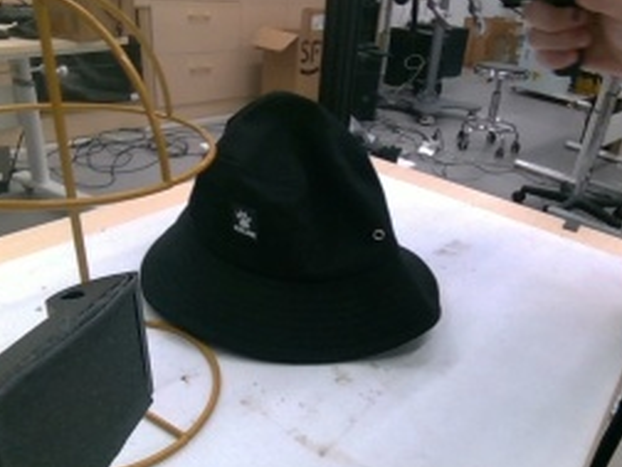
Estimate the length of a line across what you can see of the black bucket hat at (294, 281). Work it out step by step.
True size ≈ 19.3 cm
Edge pixels: (248, 357), (369, 162)
Size in pixels = sqrt((369 - 248)^2 + (357 - 162)^2) = 229 px
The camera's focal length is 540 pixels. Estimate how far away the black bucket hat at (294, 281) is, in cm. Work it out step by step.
Distance from the camera = focal length * true size / size in pixels = 540 * 19.3 / 229 = 45.5 cm
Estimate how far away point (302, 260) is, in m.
0.44
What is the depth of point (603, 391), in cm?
43.6
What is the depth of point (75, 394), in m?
0.07
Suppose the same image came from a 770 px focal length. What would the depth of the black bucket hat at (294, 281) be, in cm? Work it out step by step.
Distance from the camera = focal length * true size / size in pixels = 770 * 19.3 / 229 = 64.9 cm
